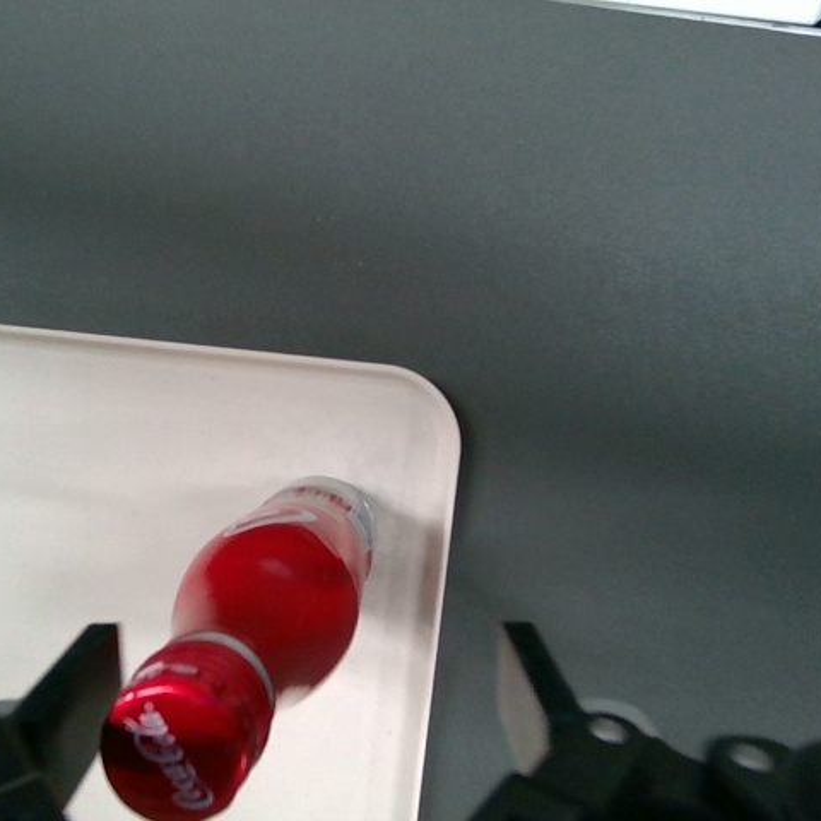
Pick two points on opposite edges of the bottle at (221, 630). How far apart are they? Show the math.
Actual span ~ 4.2 cm
Opposite edges: (176, 596), (302, 693)
Span in the image = sqrt((302 - 176)**2 + (693 - 596)**2) = 159 px
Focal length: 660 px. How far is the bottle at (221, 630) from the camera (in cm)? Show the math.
Distance = focal length * actual span / span in the image = 660 * 4.2 / 159 = 17.4 cm
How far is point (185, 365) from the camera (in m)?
0.292
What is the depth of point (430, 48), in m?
0.287
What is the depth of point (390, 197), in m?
0.288
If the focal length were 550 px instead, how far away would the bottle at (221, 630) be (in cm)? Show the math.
Distance = focal length * actual span / span in the image = 550 * 4.2 / 159 = 14.5 cm
